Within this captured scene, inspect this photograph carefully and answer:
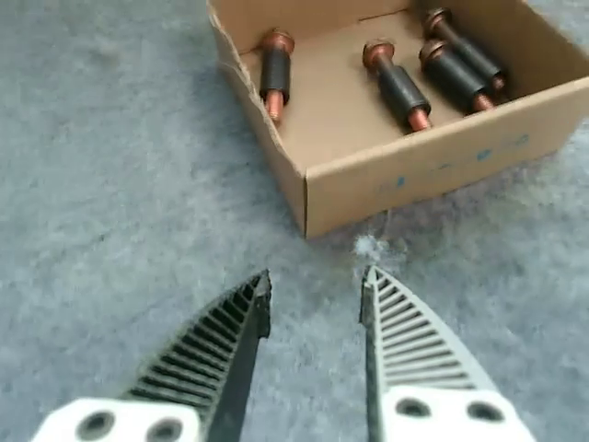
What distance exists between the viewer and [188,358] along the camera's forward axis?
0.306ft

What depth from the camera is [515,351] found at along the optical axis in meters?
0.173

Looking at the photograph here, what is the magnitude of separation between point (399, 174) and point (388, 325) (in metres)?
0.095

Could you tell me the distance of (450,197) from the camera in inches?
8.41

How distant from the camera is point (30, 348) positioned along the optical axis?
18.1 cm

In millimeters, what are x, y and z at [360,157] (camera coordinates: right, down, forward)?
(26, -25, 162)

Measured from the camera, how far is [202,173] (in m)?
0.227

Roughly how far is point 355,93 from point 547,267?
14.1cm

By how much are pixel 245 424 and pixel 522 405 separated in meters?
0.108

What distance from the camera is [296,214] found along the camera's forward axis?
19.9 centimetres

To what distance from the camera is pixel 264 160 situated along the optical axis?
9.07 inches

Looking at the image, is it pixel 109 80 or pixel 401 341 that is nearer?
pixel 401 341

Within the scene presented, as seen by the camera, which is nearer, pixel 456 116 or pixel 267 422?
pixel 267 422

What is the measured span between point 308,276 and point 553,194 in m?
0.132

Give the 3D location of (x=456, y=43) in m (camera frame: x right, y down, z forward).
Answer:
(0.098, -0.108, 0.254)

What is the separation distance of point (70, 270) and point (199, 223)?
64 mm

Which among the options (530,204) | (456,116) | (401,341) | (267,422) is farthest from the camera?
(456,116)

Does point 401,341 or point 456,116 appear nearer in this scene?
point 401,341

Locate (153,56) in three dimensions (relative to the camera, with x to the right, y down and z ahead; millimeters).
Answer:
(-95, -110, 280)

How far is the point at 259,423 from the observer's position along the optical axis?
162 mm

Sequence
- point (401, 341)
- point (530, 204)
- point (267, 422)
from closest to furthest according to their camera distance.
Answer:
1. point (401, 341)
2. point (267, 422)
3. point (530, 204)

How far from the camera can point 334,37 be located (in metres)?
0.280

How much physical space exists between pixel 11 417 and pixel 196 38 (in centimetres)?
24.4
